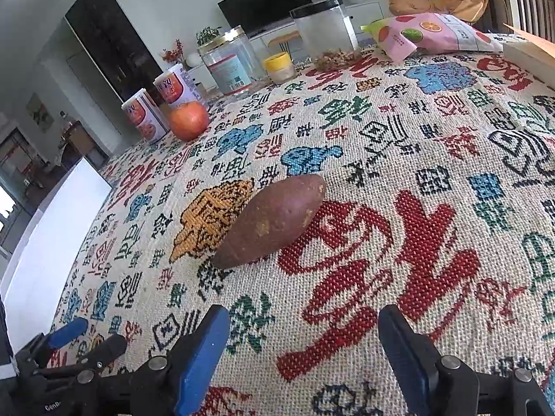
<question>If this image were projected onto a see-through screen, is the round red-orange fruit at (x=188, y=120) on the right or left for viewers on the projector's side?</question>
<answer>left</answer>
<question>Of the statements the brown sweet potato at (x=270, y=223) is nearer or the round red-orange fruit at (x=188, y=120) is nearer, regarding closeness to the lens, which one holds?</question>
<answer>the brown sweet potato is nearer</answer>
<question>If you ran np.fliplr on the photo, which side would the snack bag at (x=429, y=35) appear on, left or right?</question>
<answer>left</answer>
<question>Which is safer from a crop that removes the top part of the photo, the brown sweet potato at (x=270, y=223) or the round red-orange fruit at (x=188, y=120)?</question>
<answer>the brown sweet potato</answer>
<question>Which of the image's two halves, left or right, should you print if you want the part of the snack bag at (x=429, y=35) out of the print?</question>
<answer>left</answer>
